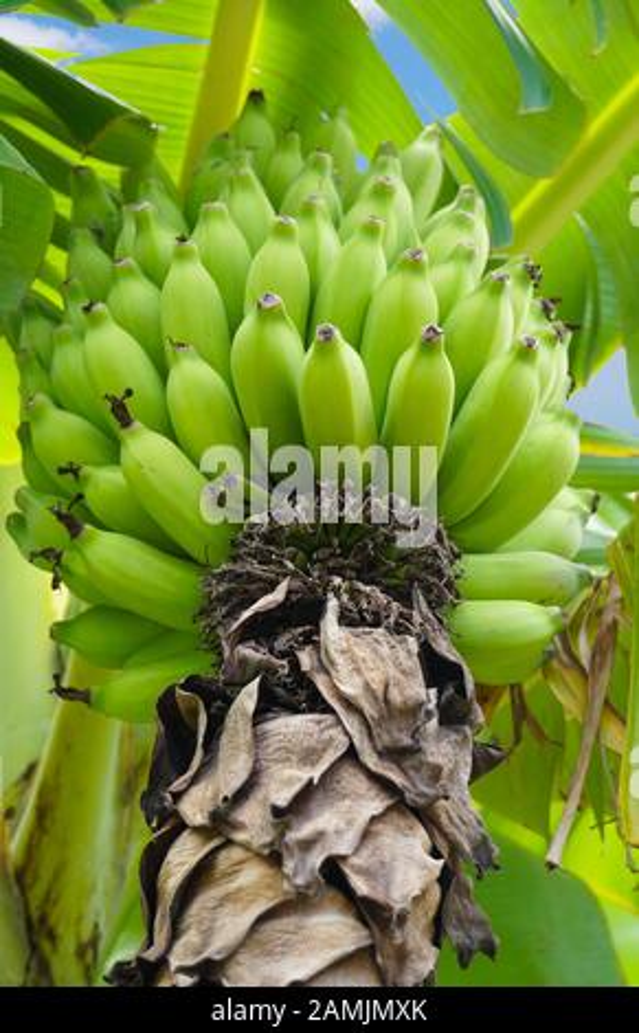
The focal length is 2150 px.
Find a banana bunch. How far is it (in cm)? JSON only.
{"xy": [299, 368], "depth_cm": 137.5}
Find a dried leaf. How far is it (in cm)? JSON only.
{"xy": [297, 941], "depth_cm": 112.4}
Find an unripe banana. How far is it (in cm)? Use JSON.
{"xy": [488, 431], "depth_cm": 136.7}
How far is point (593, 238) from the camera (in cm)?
180.9
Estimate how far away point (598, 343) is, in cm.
183.5
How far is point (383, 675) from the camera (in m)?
1.210
